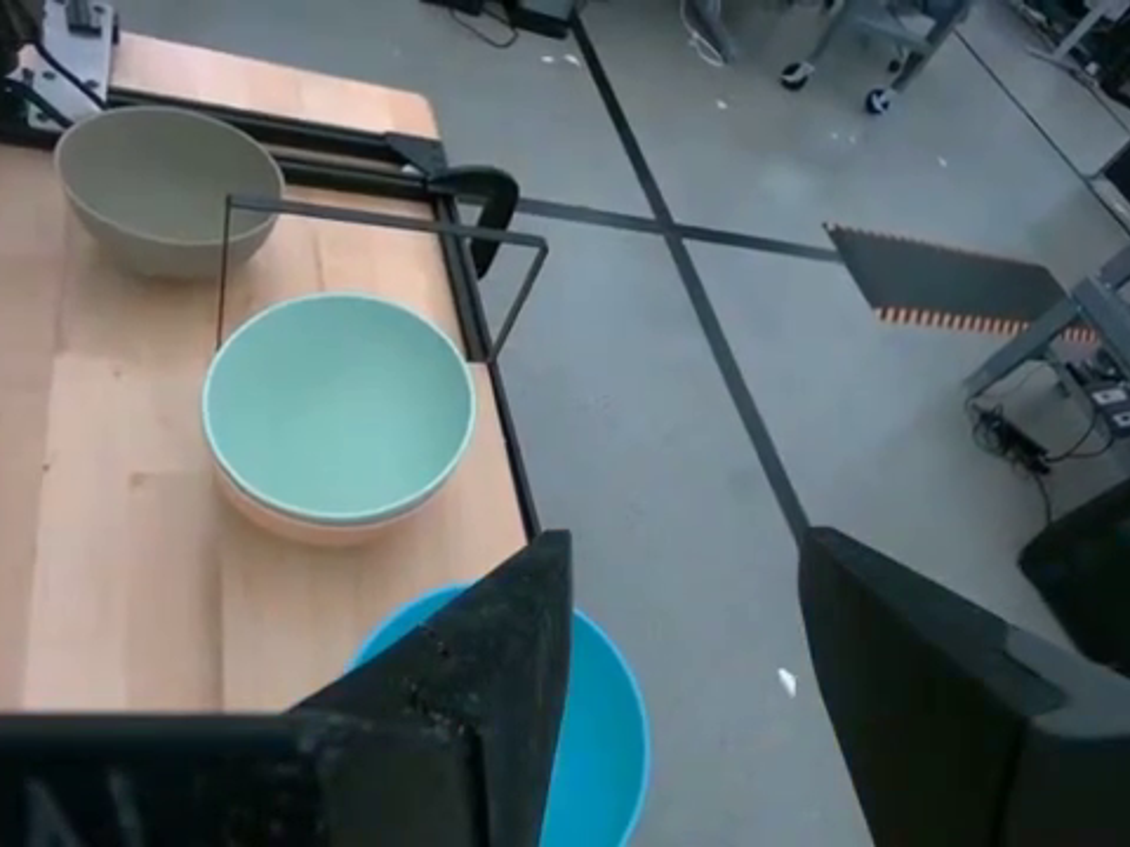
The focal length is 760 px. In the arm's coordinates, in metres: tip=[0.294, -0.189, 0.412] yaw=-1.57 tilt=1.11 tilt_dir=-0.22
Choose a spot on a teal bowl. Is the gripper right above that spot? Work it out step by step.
Teal bowl: at (337, 384)
Spot straight below the gripper: below the image
Error right in the image ≈ -0.064 m
Error up in the image ≈ 0.275 m
Image right, in the arm's axes = (cos(yaw), sin(yaw)) = (cos(-1.57), sin(-1.57)) = (0.001, -1.000)
Image up, in the arm's axes = (-sin(yaw), cos(yaw)) = (1.000, 0.001)
Move = error right × image right + error up × image up = -0.064 × (0.001, -1.000) + 0.275 × (1.000, 0.001) = (0.275, 0.064) m
New position = tip + move = (0.294, -0.189) + (0.275, 0.064) = (0.569, -0.125) m
Length of the move = √(0.275² + 0.064²) = 0.282 m
Lined up (within 0.02 m)? 0.282 ≥ 0.02, so no
